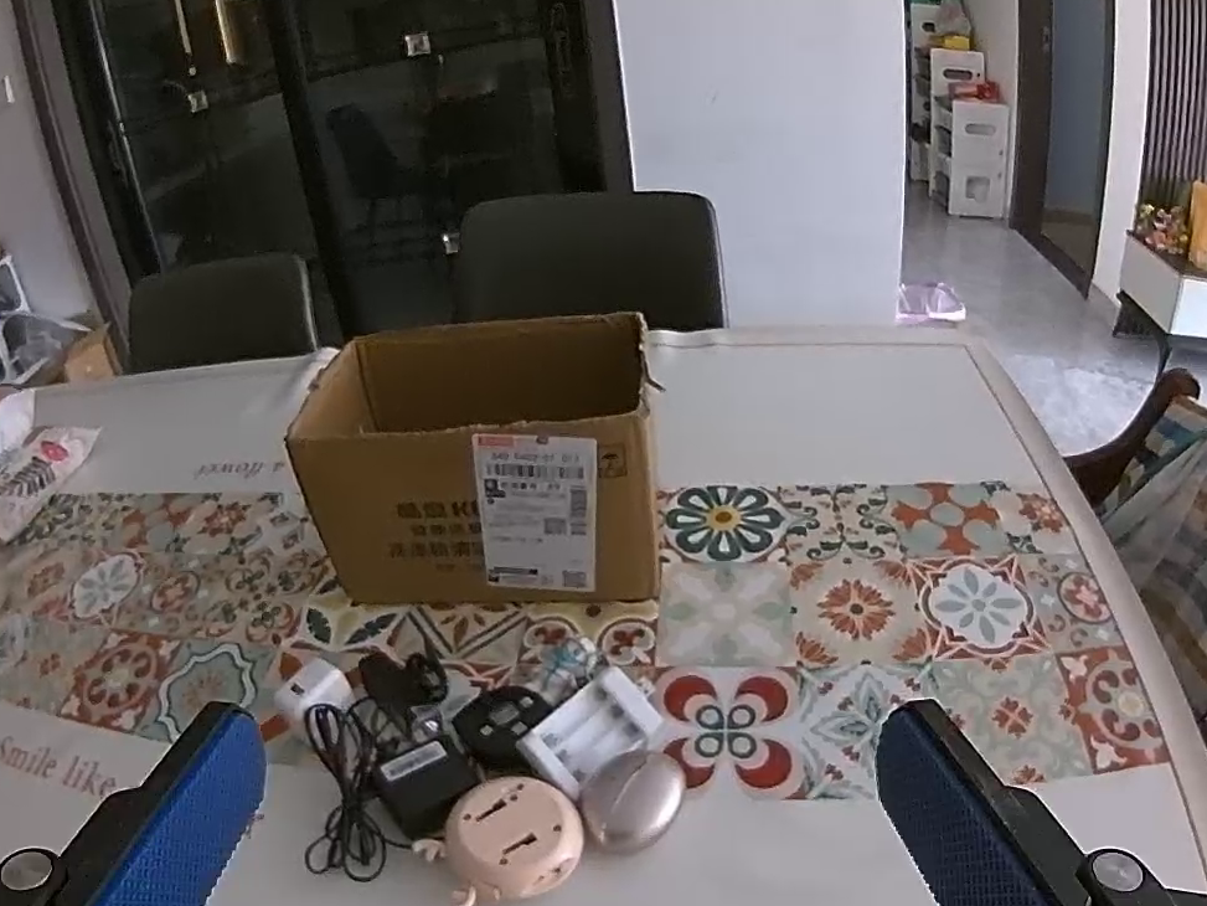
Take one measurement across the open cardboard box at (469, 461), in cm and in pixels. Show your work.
Real size: about 21.1 cm
Opposite edges: (461, 325), (478, 601)
Apparent size = sqrt((478 - 461)^2 + (601 - 325)^2) = 277 px
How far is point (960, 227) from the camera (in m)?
3.215
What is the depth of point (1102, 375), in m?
2.041
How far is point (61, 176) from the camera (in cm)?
168.2
